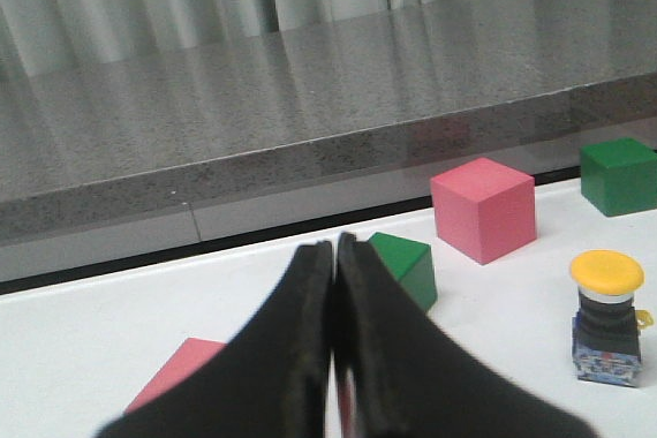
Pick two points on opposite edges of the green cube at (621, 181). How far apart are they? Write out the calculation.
Actual span ≈ 6.8 cm
Edge pixels: (620, 138), (623, 213)
Span in pixels = √((623 - 620)² + (213 - 138)²) = 75 px
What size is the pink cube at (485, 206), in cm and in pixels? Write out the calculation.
Actual span ≈ 8.9 cm
Edge pixels: (478, 159), (493, 260)
Span in pixels = √((493 - 478)² + (260 - 159)²) = 102 px
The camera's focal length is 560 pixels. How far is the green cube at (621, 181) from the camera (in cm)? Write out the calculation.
Depth = focal length × actual span / span in pixels = 560 × 6.8 / 75 = 50.8 cm
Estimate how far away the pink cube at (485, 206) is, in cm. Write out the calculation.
Depth = focal length × actual span / span in pixels = 560 × 8.9 / 102 = 48.9 cm
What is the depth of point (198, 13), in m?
1.10
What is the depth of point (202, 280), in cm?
51.5
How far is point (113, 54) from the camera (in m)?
1.09
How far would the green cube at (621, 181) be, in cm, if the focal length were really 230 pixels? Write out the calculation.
Depth = focal length × actual span / span in pixels = 230 × 6.8 / 75 = 20.9 cm
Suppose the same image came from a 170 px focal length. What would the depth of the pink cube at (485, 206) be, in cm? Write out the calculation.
Depth = focal length × actual span / span in pixels = 170 × 8.9 / 102 = 14.8 cm
